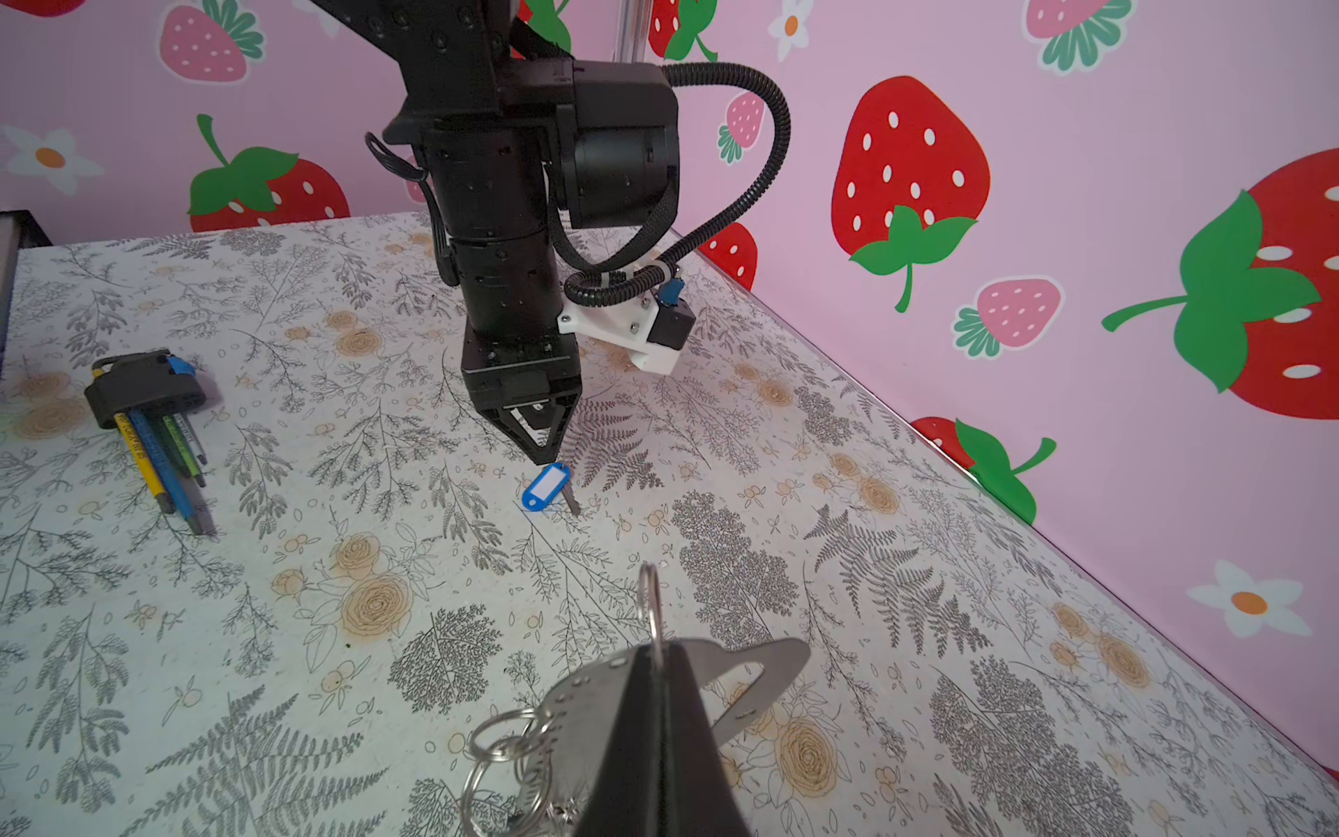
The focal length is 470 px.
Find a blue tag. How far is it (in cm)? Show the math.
Location: (546, 486)
Opposite edges: (526, 509), (565, 465)
Apparent span = √((565 − 526)² + (509 − 465)²) = 59 px
Real span ≈ 4.7 cm
Distance = focal length × real span / apparent span = 470 × 4.7 / 59 = 37.4 cm
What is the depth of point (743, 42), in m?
0.610
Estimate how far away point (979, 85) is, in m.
0.436
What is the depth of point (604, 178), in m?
0.235
